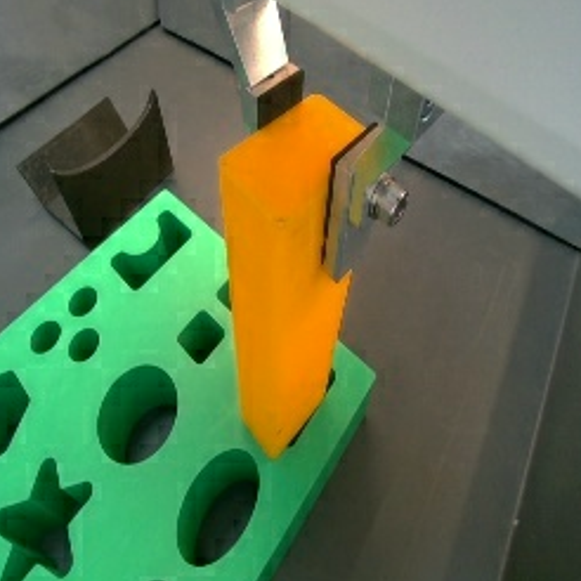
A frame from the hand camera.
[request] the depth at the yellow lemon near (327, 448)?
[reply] I'd need a view that shows the yellow lemon, and this one doesn't.
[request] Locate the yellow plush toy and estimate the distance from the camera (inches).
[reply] I'd need a view that shows the yellow plush toy, and this one doesn't.
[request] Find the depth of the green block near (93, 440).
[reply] 9.1 inches.
